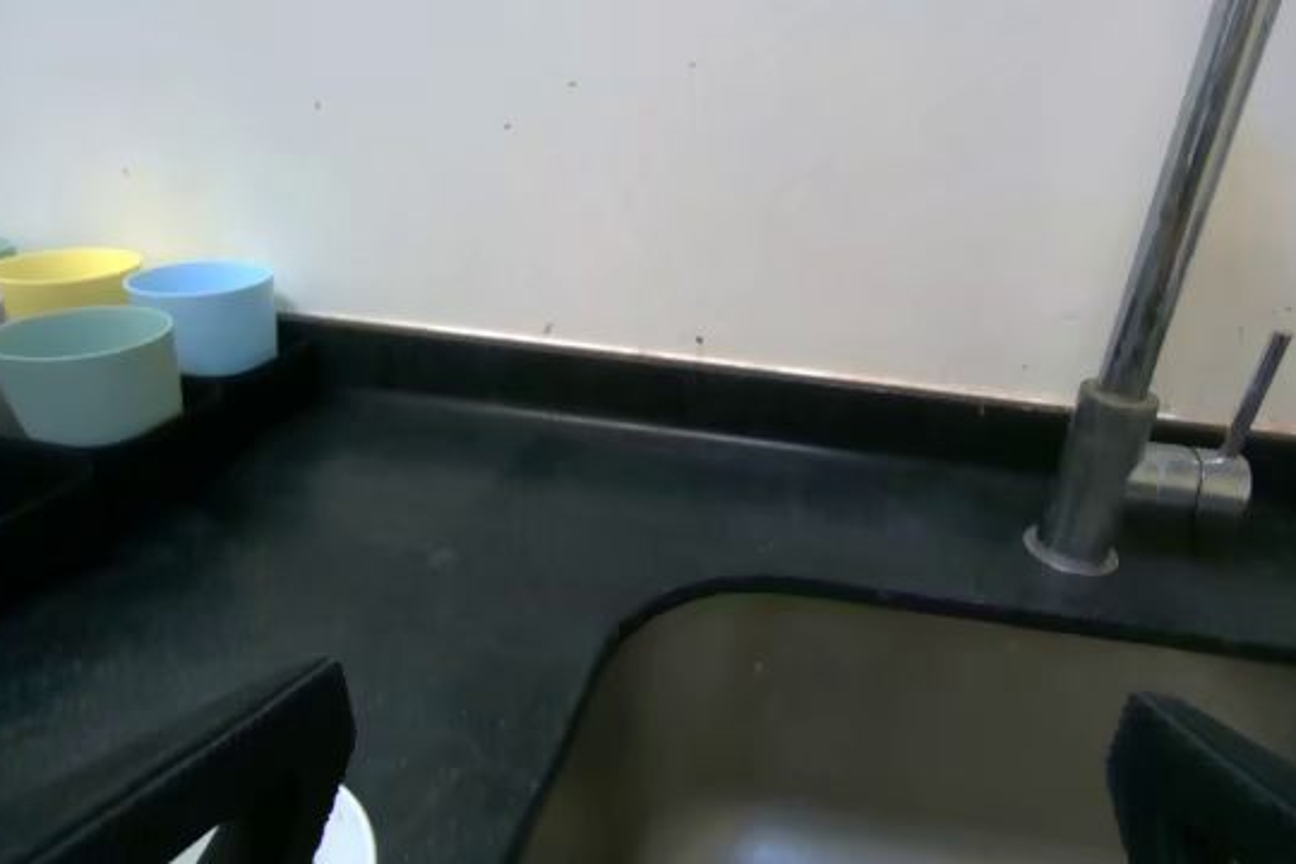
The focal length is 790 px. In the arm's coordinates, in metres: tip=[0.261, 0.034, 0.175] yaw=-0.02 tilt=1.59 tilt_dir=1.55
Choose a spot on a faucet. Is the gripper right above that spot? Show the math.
Faucet: pixel (1191, 478)
Spot straight below the gripper: below the image
Error right in the image ~ 0.226 m
Error up in the image ~ 0.265 m
Image right, in the arm's axes = (cos(yaw), sin(yaw)) = (cos(-0.02), sin(-0.02)) = (1.000, -0.020)
Image up, in the arm's axes = (-sin(yaw), cos(yaw)) = (0.020, 1.000)
Move = error right * image right + error up * image up = 0.226 * (1.000, -0.020) + 0.265 * (0.020, 1.000) = (0.231, 0.260) m
New position = tip + move = (0.261, 0.034) + (0.231, 0.260) = (0.492, 0.294) m
Length of the move = sqrt(0.231**2 + 0.260**2) = 0.348 m
Lined up (within 0.02 m)? 0.348 >= 0.02, so no
